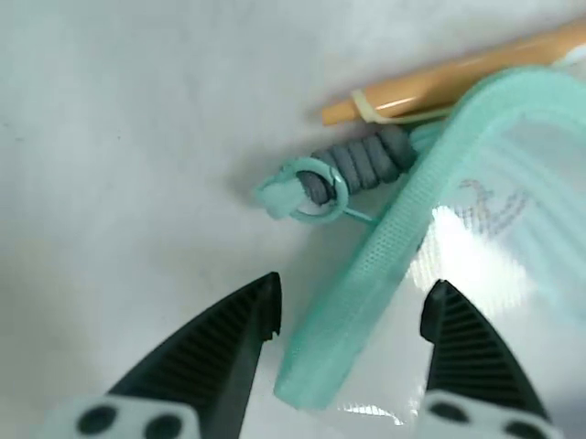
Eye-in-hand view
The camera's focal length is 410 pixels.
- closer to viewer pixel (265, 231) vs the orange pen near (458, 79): the orange pen near (458, 79)
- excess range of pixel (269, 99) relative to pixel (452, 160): 2.0 centimetres
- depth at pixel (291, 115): 15.1 centimetres
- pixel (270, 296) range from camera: 12.4 centimetres
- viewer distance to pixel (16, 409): 20.2 centimetres
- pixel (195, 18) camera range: 14.5 centimetres
